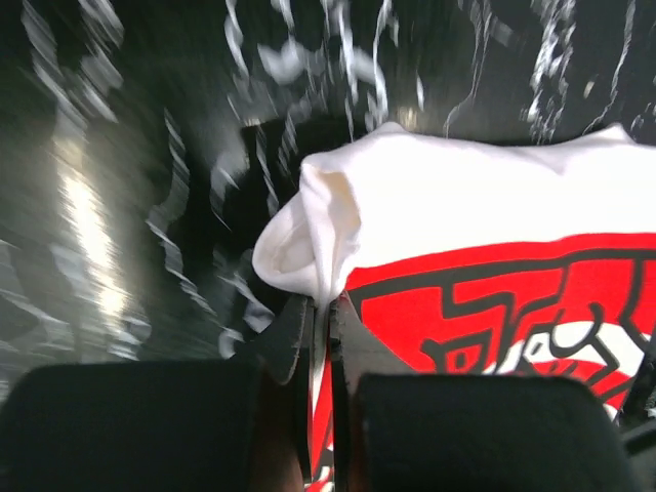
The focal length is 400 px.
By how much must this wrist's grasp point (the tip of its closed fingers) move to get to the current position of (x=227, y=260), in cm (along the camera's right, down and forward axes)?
(-4.2, -1.5, 2.2)

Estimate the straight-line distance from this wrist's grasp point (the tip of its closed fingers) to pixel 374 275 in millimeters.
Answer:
24

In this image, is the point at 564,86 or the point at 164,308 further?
the point at 564,86

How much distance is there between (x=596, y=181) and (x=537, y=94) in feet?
0.17

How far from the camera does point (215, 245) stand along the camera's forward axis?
16.7cm

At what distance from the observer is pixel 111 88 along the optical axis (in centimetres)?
13.7

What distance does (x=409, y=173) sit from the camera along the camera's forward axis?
0.15 meters

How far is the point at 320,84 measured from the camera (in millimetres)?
161

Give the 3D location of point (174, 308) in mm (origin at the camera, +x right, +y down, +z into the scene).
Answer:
(-66, 25, 170)

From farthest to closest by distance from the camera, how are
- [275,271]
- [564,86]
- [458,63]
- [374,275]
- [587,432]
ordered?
[564,86]
[458,63]
[374,275]
[275,271]
[587,432]

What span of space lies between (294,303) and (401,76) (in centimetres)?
11.1

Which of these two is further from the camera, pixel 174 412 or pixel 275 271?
pixel 275 271

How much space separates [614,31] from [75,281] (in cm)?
28.0

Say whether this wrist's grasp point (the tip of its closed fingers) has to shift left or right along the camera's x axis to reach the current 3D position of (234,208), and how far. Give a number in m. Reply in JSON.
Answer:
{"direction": "left", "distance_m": 0.037}

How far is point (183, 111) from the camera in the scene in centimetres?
14.7

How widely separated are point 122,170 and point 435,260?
127 mm

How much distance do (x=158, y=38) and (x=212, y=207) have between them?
6.2cm

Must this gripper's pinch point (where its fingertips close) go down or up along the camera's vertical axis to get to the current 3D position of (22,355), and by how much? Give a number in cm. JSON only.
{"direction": "down", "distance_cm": 2.2}

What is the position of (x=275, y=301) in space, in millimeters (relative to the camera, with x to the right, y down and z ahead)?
(-25, 24, 186)

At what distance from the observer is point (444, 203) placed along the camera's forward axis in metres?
0.16

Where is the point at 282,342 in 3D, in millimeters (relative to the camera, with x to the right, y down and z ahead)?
(-11, 22, 95)

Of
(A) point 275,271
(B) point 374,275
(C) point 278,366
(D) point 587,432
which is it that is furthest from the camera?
(B) point 374,275

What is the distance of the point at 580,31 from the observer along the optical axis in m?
0.20

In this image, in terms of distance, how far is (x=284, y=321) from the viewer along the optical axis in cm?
11.0

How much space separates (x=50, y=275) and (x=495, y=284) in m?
0.19

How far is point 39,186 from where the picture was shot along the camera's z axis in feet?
0.45

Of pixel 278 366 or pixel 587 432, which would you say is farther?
pixel 278 366
